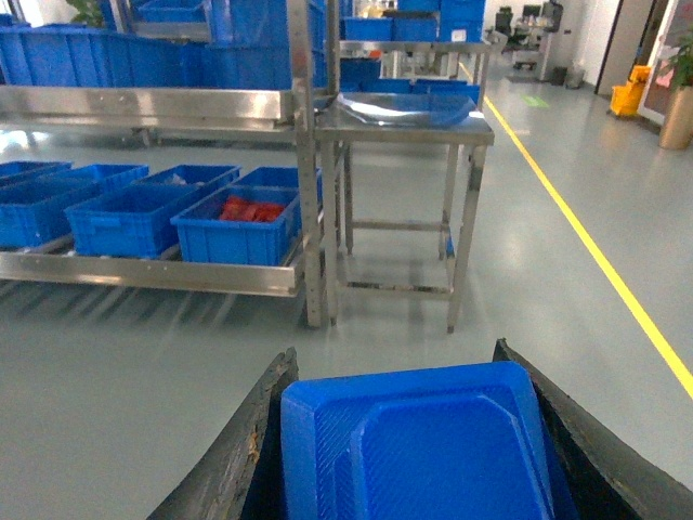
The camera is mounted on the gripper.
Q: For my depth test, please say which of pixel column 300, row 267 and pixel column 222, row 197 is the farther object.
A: Pixel column 222, row 197
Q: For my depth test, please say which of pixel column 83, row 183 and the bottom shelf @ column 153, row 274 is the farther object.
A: Pixel column 83, row 183
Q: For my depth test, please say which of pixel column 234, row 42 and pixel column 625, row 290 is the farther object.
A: Pixel column 625, row 290
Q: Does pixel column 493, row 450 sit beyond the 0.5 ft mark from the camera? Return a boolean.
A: False
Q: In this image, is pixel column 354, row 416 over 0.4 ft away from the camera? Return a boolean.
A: False
